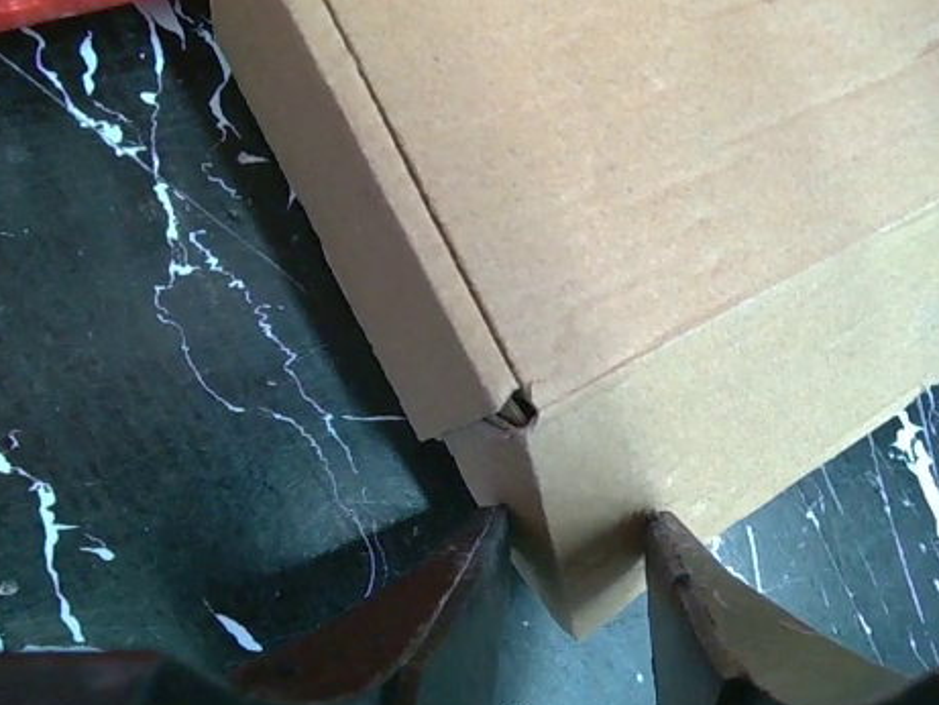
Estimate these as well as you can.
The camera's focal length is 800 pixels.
How far must I push the gripper forward so the fingertips line up with the box located at (665, 202) (metres)?
Answer: 0.037
Which side would I find the box located at (665, 202) on relative to my fingers, left or right?
Answer: right
